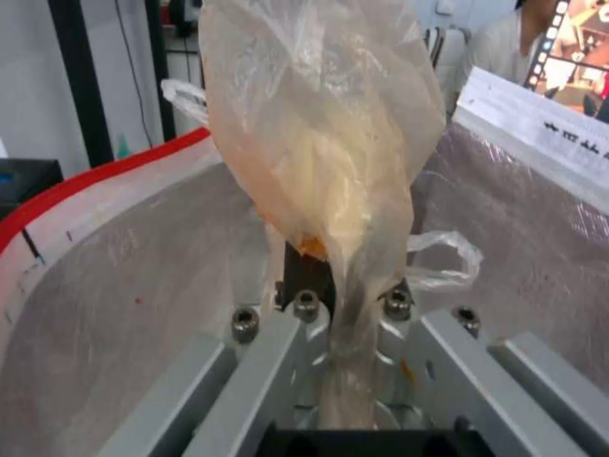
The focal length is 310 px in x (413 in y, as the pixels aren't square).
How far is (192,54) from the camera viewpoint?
1.607 m

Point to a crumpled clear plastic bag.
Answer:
(323, 127)

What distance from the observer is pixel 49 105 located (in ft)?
2.240

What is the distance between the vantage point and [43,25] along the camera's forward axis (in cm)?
65.4

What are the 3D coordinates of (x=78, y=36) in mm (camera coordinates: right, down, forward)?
(-469, -307, 630)

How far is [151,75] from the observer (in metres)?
1.227

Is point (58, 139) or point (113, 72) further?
point (113, 72)

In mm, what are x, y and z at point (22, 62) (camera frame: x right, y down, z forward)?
(-565, -258, 610)

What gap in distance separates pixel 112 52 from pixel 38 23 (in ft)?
1.083

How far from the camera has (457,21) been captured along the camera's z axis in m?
2.511

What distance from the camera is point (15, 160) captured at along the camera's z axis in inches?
23.11

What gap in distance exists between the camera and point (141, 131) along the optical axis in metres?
1.175

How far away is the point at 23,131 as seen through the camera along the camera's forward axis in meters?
0.623

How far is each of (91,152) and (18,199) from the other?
0.242m

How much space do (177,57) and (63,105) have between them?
946 millimetres

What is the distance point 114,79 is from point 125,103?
8.7cm
